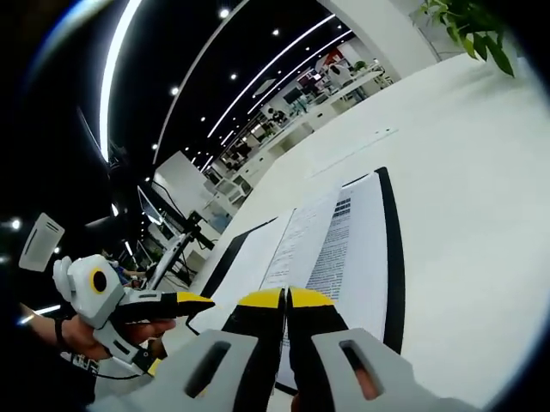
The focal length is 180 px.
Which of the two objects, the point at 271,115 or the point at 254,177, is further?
the point at 271,115

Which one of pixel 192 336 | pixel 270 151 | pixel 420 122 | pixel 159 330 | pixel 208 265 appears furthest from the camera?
pixel 270 151

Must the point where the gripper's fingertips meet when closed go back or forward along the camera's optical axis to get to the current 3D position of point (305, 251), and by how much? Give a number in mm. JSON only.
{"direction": "forward", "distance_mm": 126}

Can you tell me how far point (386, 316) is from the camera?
113mm

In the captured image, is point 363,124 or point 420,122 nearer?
point 420,122

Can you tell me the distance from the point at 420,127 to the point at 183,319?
0.740 m

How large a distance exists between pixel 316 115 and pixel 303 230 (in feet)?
7.195

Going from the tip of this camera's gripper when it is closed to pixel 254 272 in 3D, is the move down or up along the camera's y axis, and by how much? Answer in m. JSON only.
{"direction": "down", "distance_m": 0.050}

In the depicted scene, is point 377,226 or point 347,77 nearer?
point 377,226

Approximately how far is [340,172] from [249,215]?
37.4 centimetres

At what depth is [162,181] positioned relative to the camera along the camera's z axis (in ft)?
12.892

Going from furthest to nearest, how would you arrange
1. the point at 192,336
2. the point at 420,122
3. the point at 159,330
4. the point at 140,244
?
the point at 140,244 → the point at 192,336 → the point at 420,122 → the point at 159,330

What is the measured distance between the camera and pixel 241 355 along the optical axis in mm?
46

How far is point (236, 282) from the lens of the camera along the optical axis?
33.5 cm

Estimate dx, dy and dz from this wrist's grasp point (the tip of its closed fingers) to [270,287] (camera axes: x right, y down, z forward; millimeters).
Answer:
(-21, 49, 120)

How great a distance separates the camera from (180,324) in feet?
1.271

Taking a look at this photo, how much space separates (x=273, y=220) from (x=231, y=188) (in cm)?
307.2

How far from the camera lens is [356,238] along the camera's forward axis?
199mm

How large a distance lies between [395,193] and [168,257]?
0.668 metres

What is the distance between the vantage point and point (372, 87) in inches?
131.88

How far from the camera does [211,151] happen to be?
212.04 inches

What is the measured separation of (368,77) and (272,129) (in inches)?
157.33

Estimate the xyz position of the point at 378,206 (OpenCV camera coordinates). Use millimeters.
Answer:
(123, -5, 208)

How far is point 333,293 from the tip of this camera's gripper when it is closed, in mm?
65

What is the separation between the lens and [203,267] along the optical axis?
2.000 ft

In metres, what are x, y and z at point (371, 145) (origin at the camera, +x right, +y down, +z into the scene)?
(0.200, -0.145, 0.352)

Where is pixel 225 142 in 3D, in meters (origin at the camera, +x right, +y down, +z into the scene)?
(-1.832, -2.200, 5.436)
